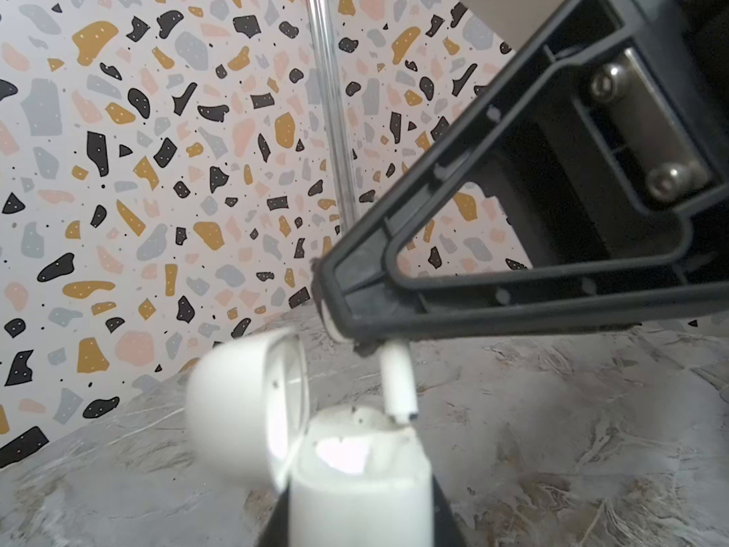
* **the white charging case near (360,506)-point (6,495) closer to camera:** the white charging case near (360,506)
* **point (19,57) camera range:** 21.4 inches
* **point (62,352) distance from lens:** 24.6 inches
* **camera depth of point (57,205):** 23.6 inches
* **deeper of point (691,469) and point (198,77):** point (198,77)
